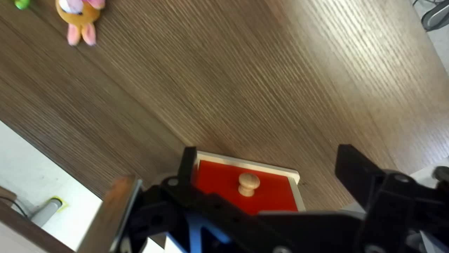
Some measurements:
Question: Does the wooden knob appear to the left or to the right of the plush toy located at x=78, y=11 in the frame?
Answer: right

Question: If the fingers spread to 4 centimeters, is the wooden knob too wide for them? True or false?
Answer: false

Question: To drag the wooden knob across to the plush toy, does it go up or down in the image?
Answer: up

